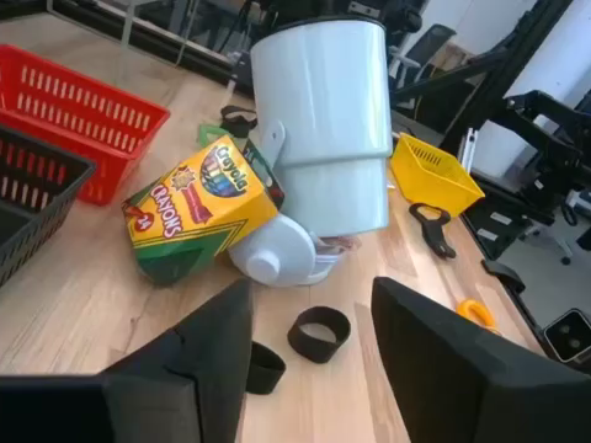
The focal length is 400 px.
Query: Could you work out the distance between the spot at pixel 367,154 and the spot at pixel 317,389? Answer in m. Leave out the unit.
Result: 0.169
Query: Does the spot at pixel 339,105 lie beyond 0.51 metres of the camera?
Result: Nope
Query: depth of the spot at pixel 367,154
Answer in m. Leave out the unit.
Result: 0.293
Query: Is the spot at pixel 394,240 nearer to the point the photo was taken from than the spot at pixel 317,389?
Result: Nope
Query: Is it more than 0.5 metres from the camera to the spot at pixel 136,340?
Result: Nope
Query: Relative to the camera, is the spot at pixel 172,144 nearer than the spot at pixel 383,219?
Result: Nope
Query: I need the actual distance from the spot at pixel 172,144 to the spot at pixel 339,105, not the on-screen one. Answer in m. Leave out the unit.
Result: 0.237
